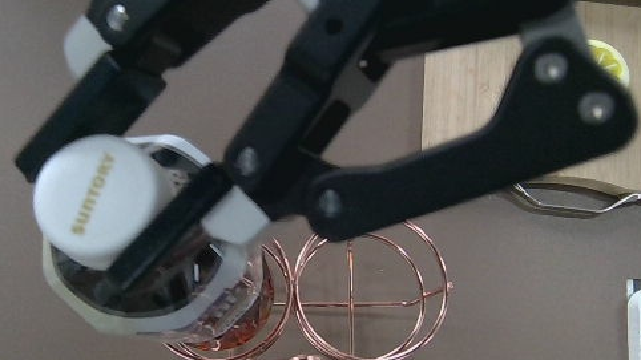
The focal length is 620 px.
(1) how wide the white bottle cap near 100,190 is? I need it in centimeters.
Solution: 3.6 cm
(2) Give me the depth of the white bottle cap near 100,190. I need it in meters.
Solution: 0.167 m
